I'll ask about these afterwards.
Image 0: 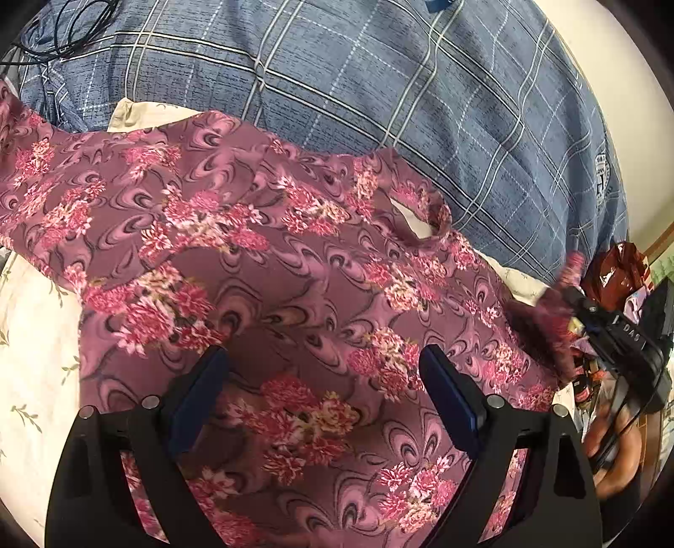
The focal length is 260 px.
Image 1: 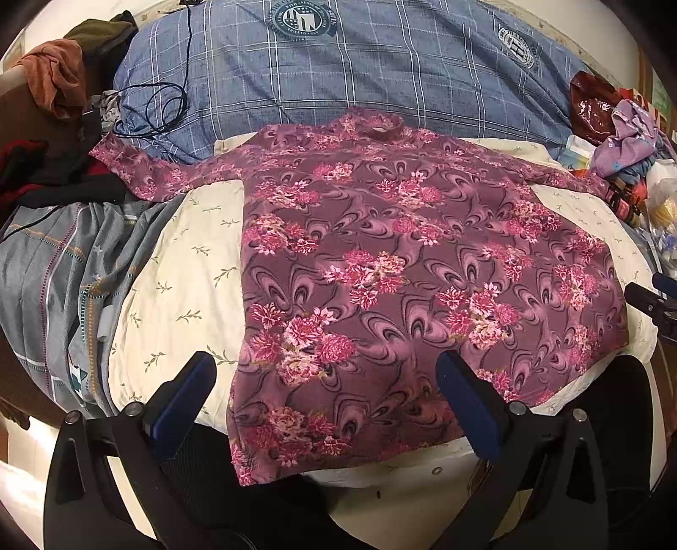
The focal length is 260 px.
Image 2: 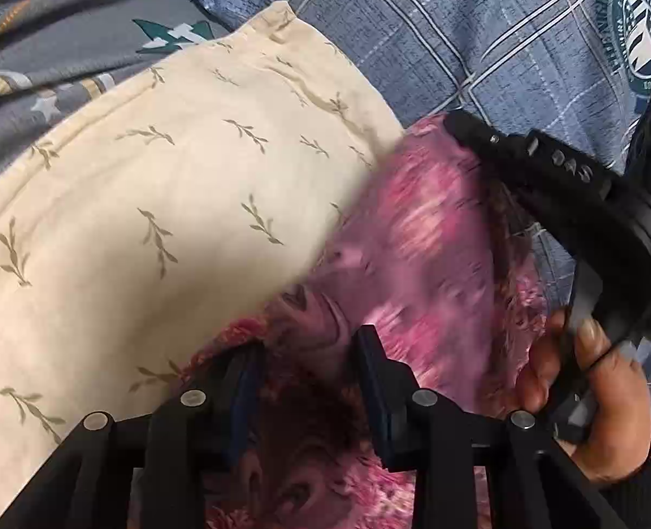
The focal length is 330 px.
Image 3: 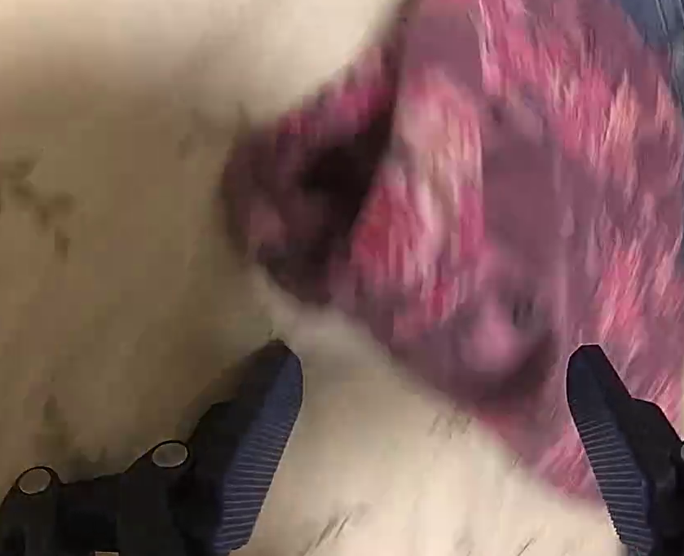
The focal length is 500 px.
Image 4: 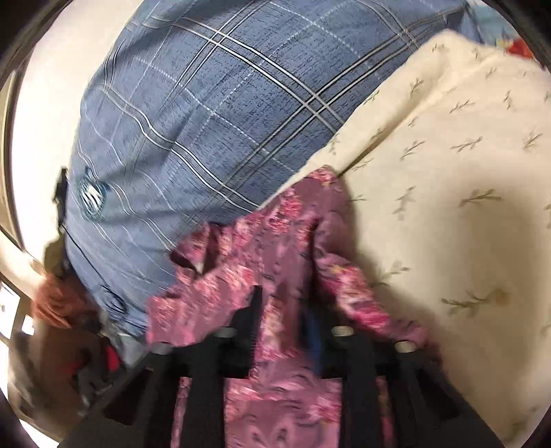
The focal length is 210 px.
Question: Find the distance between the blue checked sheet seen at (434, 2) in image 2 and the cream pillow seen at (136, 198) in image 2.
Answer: 22.0 cm

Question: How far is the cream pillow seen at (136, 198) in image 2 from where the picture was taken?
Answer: 10.4 cm

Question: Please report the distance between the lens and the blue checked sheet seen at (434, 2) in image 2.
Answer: 16.8 cm

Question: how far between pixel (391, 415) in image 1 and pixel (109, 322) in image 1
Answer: 28.2 cm

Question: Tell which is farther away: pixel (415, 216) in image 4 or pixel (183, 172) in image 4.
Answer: Pixel (183, 172) in image 4

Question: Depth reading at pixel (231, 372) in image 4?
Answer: 6.7 cm

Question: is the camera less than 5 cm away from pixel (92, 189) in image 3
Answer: No

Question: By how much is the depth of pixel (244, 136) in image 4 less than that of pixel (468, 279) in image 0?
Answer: 3.8 cm

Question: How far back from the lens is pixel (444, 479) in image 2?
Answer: 5.3 cm

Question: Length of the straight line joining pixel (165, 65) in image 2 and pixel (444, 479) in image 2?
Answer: 20.1 cm

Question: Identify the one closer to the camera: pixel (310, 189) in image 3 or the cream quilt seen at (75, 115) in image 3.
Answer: The cream quilt seen at (75, 115) in image 3

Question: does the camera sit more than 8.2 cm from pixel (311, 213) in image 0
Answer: Yes

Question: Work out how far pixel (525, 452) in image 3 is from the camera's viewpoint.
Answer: 18.6 cm

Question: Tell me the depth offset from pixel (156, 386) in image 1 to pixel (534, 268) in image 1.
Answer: 4.1 cm

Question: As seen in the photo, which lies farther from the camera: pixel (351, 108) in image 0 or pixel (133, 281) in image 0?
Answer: Pixel (351, 108) in image 0

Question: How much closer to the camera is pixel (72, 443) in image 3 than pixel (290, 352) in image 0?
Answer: 2.6 cm

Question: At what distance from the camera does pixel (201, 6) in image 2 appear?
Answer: 20.0 cm

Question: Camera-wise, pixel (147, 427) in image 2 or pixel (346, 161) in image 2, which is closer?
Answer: Pixel (147, 427) in image 2

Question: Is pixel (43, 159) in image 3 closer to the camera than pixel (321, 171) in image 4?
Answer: Yes

